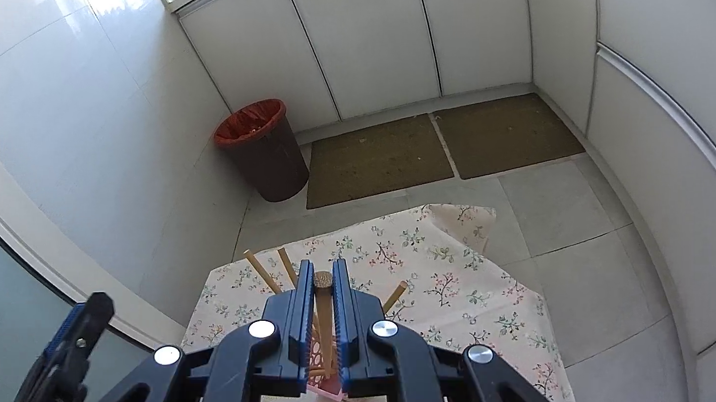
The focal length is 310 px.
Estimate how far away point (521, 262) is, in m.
0.633
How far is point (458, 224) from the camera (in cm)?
52.9
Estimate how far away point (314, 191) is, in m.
1.078
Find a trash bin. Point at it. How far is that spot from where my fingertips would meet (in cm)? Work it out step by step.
Where the fingertips would meet: pixel (326, 279), depth ≈ 12.9 cm
Trash bin: pixel (255, 135), depth ≈ 88.5 cm
Ahead = object depth − fingertip depth = 88.5 − 12.9 = 75.6 cm
Right of the fingertips ≈ -20.4 cm
Down from the fingertips ≈ -21.5 cm
Total distance = √(ahead² + right² + down²) = √(75.6² + (-20.4)² + (-21.5)²) = 81.2 cm
